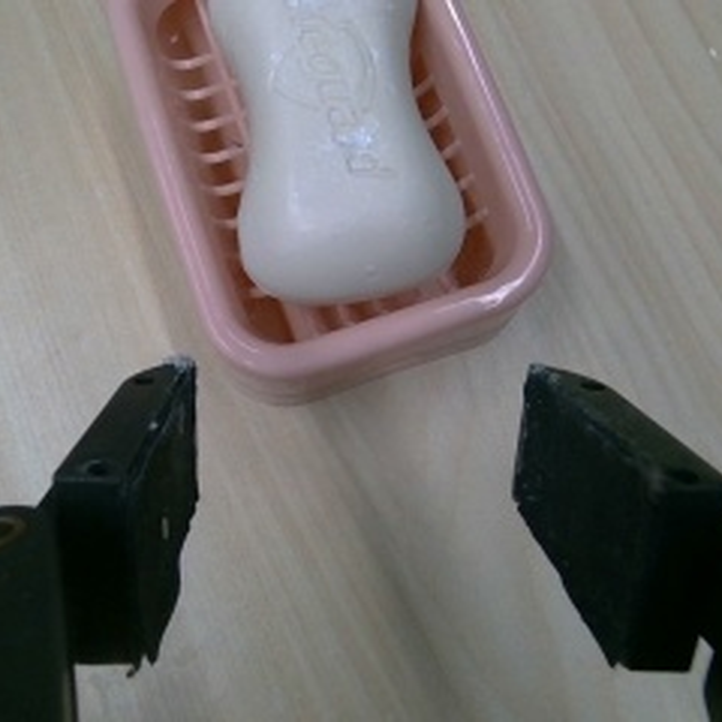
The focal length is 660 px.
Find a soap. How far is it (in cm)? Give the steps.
Position in the image: (350, 148)
Edges: (247, 157), (425, 129)
Span in pixels = sqrt((425 - 247)^2 + (157 - 129)^2) = 180 px
Physical span: about 3.9 cm
Distance = focal length * physical span / span in pixels = 660 * 3.9 / 180 = 14.3 cm
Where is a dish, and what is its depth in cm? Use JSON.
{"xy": [365, 341], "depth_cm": 14.6}
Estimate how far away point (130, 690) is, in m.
0.166
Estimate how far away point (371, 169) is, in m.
0.137
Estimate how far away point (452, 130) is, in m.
0.167
